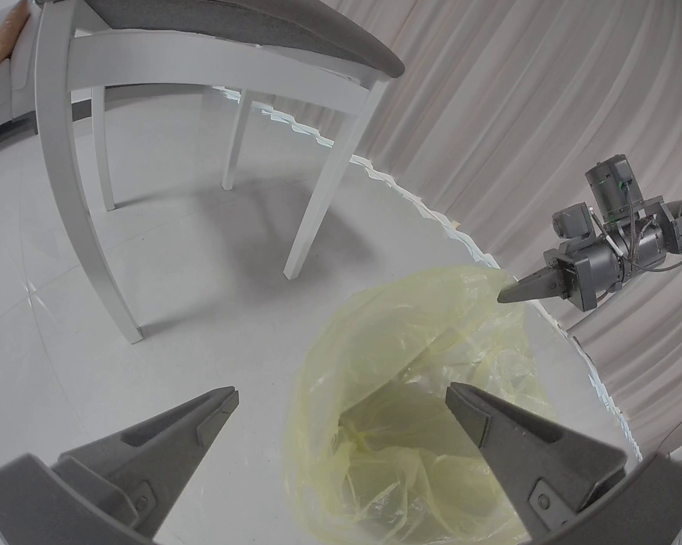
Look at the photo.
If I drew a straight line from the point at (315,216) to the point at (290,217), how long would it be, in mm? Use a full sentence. The distance of the point at (315,216) from the point at (290,217) is about 298 millimetres.
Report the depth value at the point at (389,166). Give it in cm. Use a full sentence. The point at (389,166) sits 127 centimetres from the camera.
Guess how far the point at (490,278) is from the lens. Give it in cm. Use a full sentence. In camera coordinates, the point at (490,278) has a depth of 21 centimetres.
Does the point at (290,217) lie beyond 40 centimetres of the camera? yep
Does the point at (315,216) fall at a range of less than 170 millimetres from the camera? nope
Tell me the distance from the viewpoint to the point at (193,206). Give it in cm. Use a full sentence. The point at (193,206) appears at a camera distance of 53 centimetres.
